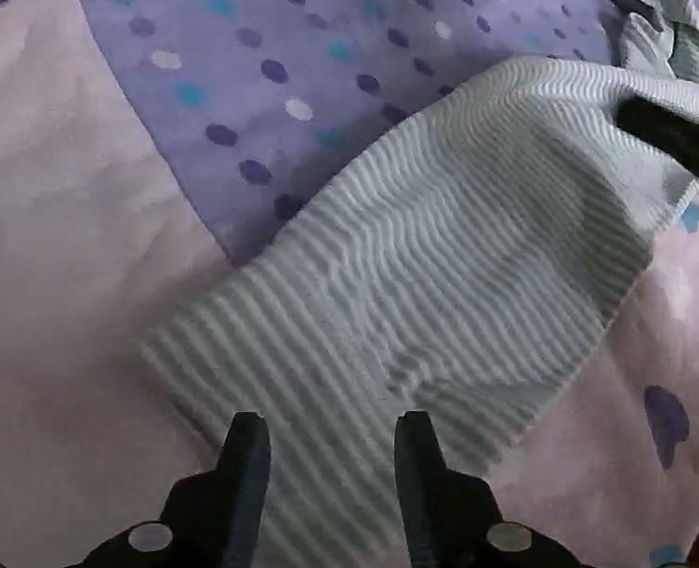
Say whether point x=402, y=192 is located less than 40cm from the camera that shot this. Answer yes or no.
Yes.
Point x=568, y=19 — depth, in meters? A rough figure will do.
0.38m.
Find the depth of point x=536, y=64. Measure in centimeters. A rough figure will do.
28cm.
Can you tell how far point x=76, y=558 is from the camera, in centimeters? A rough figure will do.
12cm.
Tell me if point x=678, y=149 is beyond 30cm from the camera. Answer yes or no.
No.
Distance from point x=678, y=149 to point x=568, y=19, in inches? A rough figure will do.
10in.
